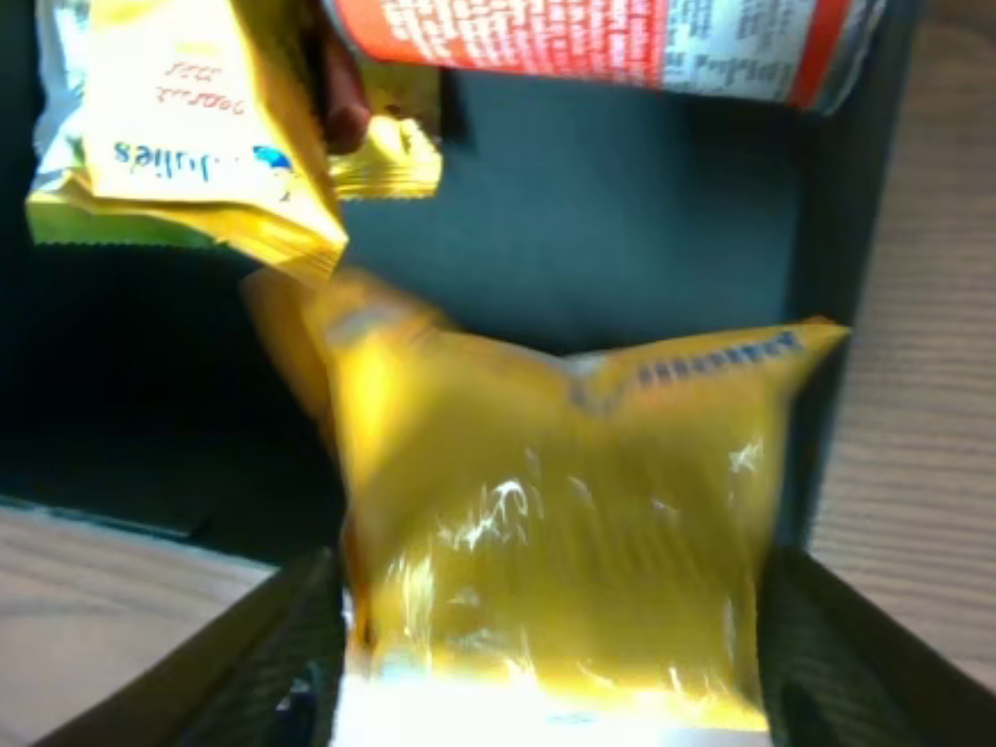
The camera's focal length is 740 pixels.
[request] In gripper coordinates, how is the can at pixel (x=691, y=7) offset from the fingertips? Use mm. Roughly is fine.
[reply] Right 26 mm; up 69 mm; forward 70 mm.
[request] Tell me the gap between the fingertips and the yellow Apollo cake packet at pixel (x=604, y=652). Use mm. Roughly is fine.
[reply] Around 13 mm.
